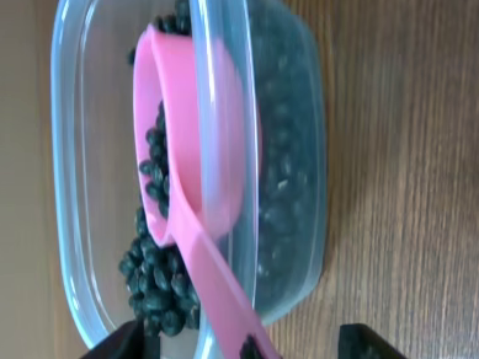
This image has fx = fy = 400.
Q: Give me the in-plane correction for aiming the gripper at the pink scoop at pixel (x=165, y=67).
A: Roughly 0.023 m left and 0.057 m up.
Q: Along the line the hand is pointing, how far ahead of the fingertips does the pink scoop at pixel (x=165, y=67) lie?
A: About 0.046 m.
